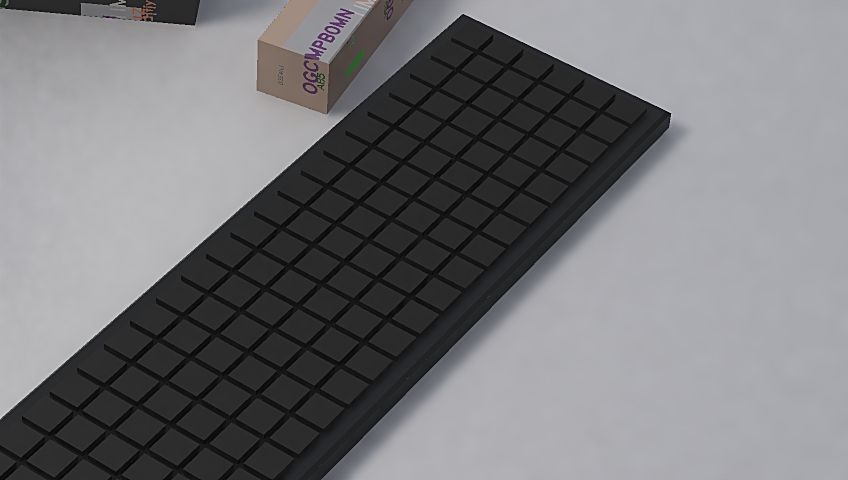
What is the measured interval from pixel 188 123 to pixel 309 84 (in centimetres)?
6.5

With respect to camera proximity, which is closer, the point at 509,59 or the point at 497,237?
the point at 497,237

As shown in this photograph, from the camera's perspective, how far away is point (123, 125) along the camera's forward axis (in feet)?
4.44

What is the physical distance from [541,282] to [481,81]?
5.30 inches

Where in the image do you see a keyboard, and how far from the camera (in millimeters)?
(340,274), 1260 millimeters

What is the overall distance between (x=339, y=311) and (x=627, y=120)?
20.5 cm

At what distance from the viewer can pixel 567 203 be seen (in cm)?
131.1

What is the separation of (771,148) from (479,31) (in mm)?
165

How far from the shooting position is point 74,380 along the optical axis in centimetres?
120.0

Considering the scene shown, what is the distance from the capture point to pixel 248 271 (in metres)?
1.26

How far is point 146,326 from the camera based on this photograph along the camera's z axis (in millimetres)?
1227

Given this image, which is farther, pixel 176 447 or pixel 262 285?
pixel 262 285

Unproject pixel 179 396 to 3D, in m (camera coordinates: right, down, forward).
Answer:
(-0.110, 0.071, 1.197)

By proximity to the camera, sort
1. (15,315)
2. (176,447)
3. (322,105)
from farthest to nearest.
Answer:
1. (322,105)
2. (15,315)
3. (176,447)

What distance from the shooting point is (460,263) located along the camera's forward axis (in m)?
1.27

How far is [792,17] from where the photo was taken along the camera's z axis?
4.767 ft

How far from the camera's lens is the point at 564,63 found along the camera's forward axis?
139.0 cm

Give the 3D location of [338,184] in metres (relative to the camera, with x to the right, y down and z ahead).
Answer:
(-0.042, -0.027, 1.306)
